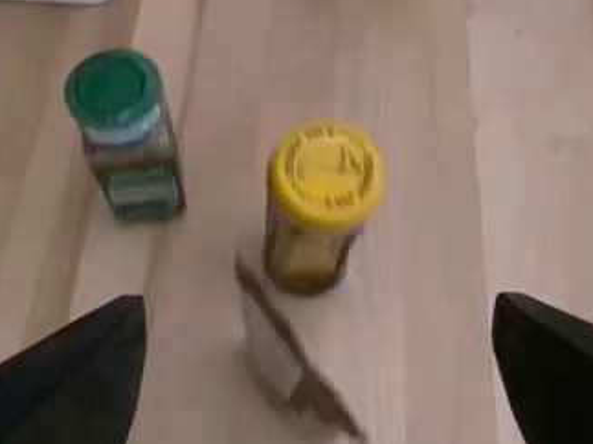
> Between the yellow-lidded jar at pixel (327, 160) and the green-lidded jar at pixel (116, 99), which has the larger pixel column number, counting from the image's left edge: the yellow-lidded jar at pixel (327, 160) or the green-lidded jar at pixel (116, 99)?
the yellow-lidded jar
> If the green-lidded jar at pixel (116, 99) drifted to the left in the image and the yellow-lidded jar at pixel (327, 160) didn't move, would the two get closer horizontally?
no
